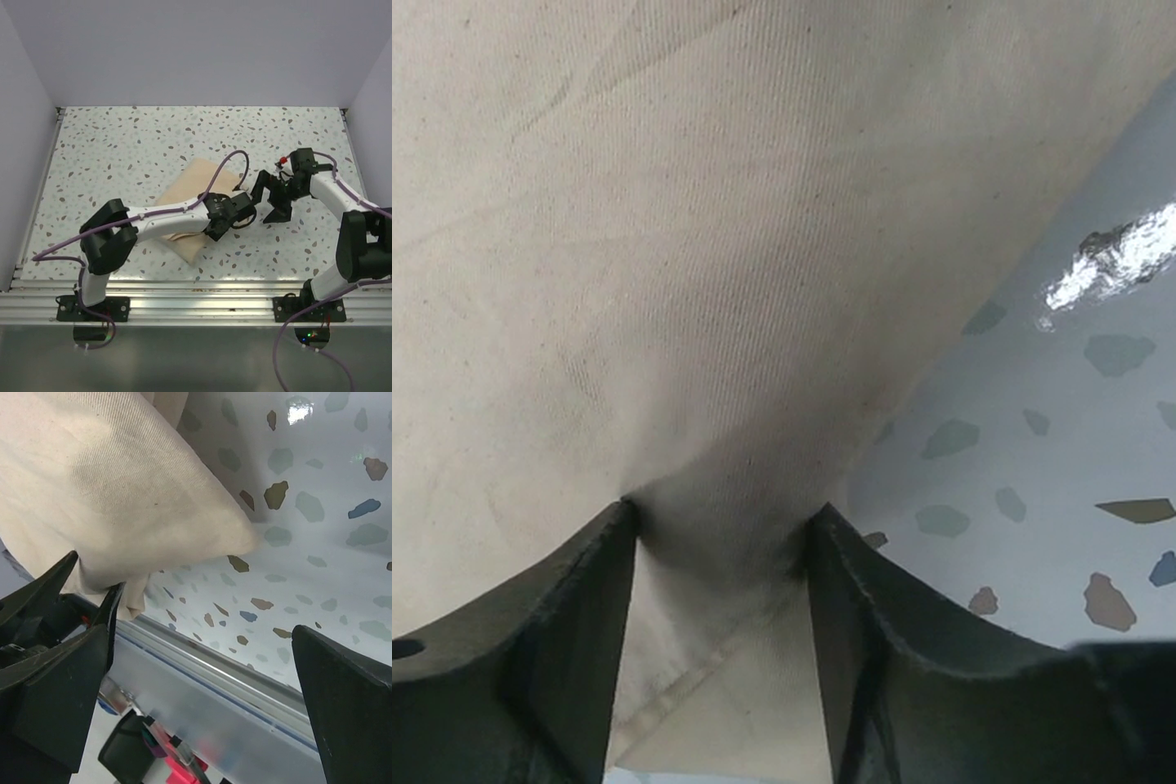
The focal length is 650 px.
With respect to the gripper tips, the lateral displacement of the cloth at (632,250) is 0.7 in left.
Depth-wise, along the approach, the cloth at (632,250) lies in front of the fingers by 1.3 in.
